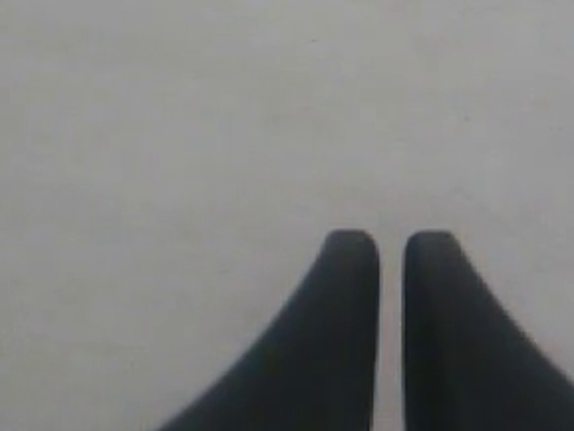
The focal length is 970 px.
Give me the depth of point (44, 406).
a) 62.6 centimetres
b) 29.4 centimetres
b
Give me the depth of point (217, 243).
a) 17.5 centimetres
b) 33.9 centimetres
b
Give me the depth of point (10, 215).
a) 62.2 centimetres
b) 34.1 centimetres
b
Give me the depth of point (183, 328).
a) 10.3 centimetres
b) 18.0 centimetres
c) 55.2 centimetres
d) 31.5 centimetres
d
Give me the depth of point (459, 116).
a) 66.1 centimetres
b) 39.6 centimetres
b
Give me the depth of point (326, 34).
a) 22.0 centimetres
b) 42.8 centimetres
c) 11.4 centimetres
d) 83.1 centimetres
b
